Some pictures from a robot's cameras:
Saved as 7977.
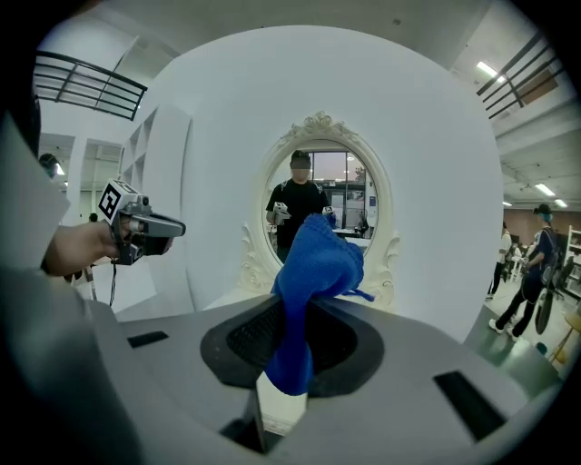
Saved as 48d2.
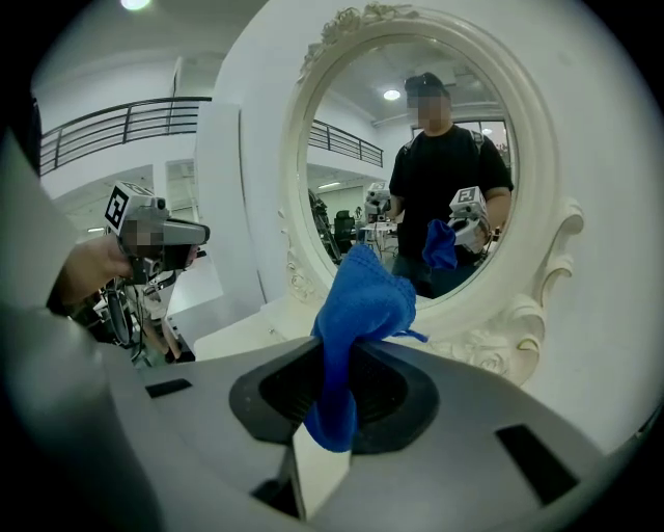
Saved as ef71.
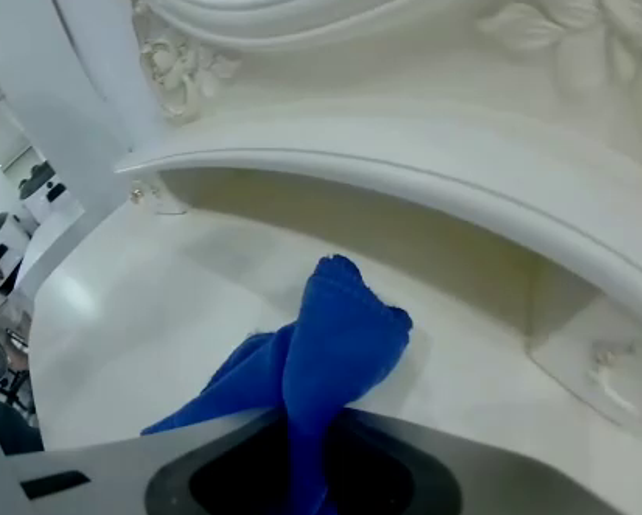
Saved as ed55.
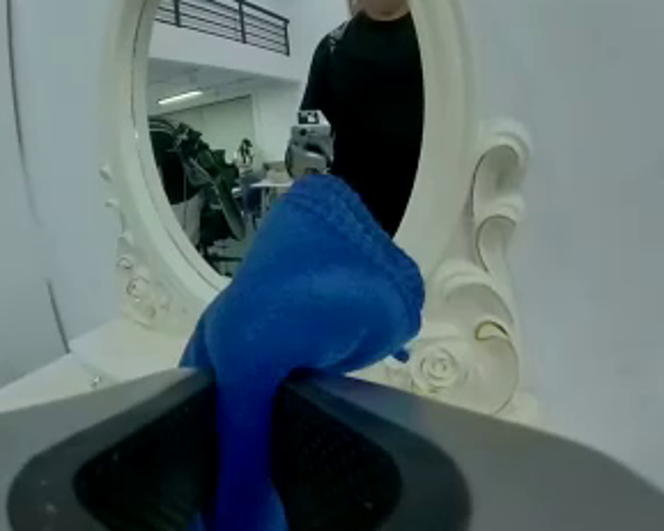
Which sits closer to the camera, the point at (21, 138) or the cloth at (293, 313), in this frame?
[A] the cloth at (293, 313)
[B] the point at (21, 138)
[A]
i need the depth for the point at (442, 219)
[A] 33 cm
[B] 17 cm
[A]
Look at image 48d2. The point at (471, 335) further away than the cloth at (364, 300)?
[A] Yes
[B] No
[A]
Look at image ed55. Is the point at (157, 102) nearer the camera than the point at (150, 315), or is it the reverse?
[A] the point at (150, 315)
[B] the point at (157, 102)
[B]
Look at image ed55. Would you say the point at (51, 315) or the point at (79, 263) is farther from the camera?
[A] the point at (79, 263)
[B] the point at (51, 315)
[B]
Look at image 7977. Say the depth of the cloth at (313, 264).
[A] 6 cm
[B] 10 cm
[B]
